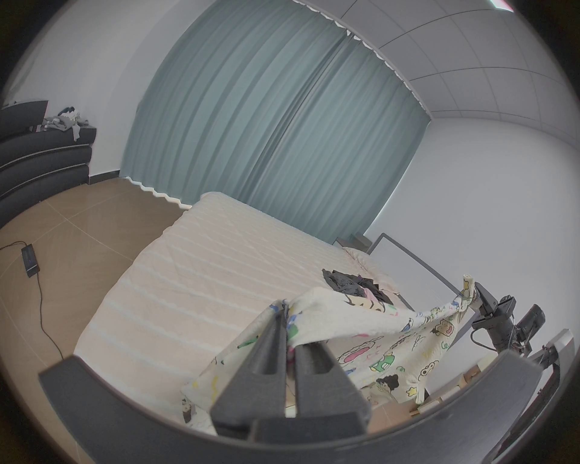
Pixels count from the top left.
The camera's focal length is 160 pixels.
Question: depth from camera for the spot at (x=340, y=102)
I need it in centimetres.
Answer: 138.4 cm

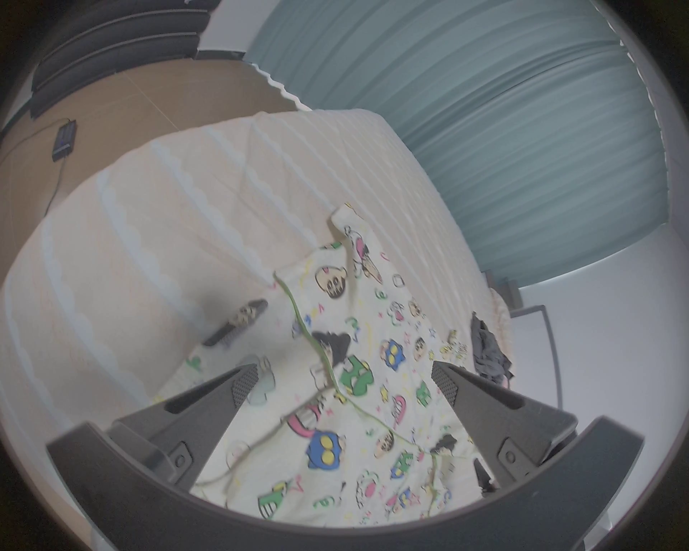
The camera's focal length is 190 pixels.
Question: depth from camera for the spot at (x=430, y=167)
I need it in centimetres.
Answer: 114.2 cm

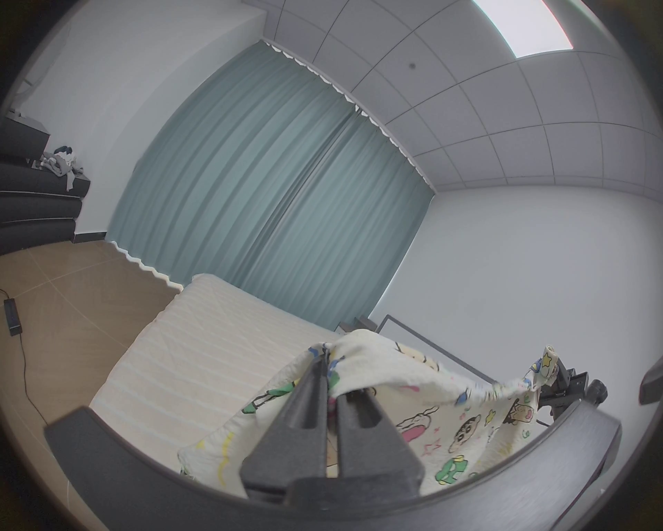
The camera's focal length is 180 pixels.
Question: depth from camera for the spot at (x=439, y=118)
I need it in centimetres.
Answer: 140.1 cm

